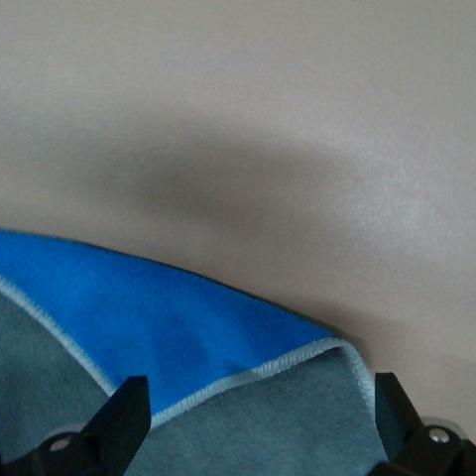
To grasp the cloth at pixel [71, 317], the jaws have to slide left.
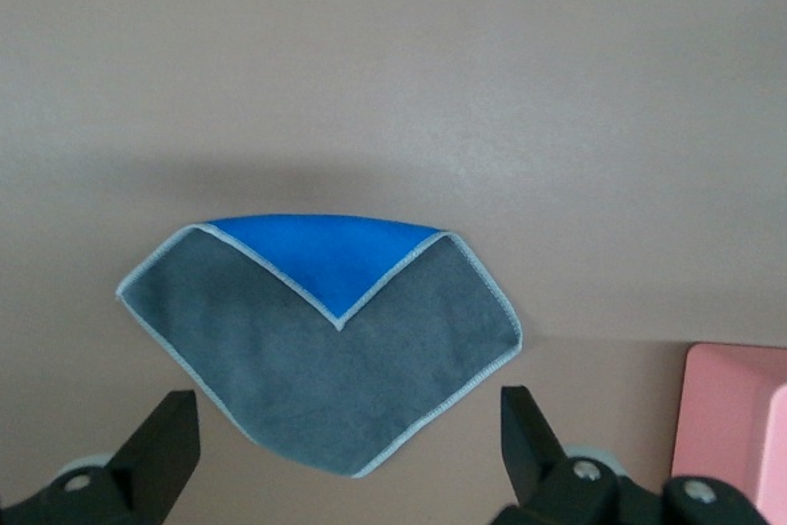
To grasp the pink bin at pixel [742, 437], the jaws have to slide right.
